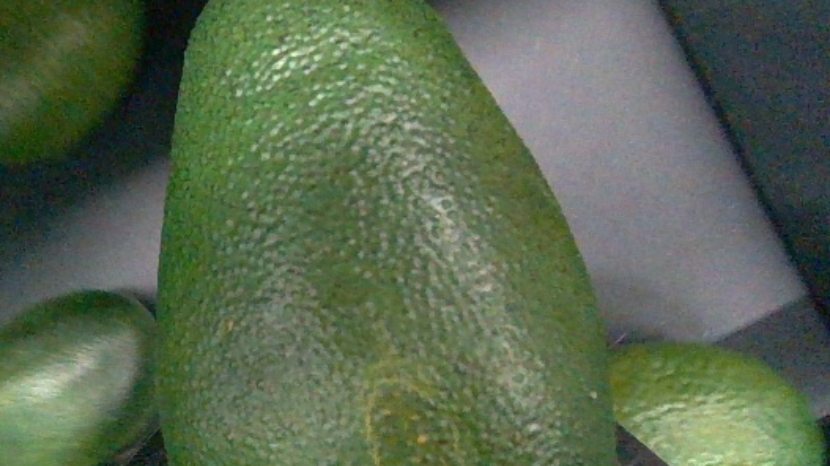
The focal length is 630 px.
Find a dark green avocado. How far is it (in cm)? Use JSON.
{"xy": [381, 318], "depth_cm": 5.9}
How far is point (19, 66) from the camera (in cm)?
18.8
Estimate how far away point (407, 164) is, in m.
0.061
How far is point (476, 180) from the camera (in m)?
0.062
